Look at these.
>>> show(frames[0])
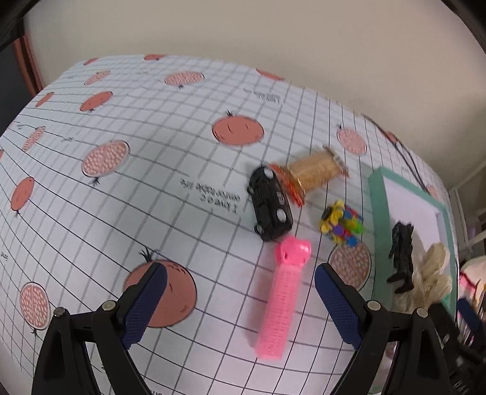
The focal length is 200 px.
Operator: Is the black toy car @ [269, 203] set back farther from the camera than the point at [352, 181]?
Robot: no
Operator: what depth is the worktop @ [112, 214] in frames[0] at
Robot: 0.171m
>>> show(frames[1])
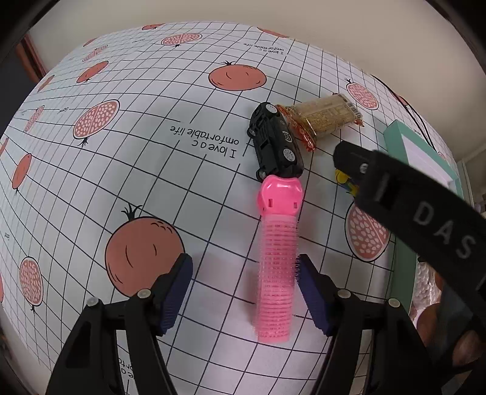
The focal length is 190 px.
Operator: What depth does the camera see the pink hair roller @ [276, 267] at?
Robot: 0.108m
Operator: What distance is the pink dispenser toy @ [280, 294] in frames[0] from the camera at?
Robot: 0.139m
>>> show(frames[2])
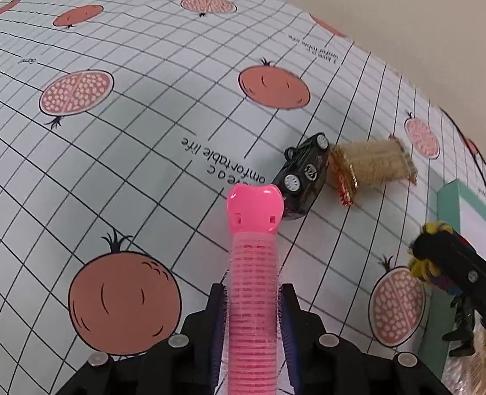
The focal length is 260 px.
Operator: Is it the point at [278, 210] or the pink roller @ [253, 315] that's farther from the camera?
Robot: the point at [278, 210]
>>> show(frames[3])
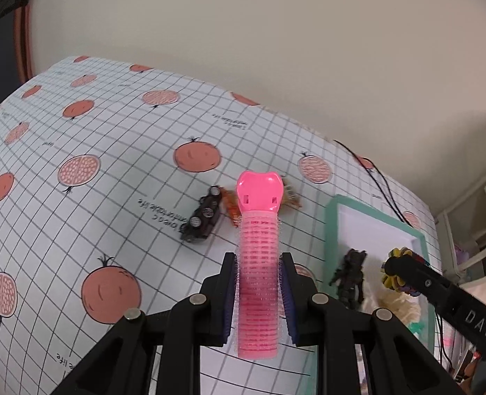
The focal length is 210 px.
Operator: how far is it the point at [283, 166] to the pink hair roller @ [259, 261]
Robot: 0.247m
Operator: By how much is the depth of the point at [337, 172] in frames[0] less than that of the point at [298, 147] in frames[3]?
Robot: 0.164m
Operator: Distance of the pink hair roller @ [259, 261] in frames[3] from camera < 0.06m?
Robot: no
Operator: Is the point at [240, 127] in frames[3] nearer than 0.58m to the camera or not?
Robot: yes
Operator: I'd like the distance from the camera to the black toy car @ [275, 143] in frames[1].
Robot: 0.124m
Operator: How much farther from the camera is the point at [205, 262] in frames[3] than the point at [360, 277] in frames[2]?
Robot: 0.048m
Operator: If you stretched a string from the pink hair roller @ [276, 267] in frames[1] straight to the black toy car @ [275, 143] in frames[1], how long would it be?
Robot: 0.084m
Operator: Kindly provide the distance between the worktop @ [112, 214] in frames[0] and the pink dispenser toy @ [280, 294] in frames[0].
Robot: 0.179m
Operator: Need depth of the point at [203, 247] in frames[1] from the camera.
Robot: 0.128m
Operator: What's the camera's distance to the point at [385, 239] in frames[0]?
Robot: 0.183m
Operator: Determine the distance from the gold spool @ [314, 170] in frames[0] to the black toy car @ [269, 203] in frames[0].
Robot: 0.074m
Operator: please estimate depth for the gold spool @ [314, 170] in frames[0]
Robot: 0.206m
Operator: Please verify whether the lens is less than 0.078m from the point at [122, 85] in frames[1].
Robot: no
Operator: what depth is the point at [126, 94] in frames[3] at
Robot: 0.353m
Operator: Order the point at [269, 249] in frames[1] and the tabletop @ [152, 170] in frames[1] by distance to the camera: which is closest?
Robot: the point at [269, 249] in frames[1]
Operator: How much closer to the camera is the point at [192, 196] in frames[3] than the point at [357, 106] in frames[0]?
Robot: 0.116m
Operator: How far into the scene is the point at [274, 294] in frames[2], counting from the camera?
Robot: 0.108m
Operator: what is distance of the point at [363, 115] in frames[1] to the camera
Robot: 0.190m
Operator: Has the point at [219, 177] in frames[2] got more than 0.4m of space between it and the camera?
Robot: no
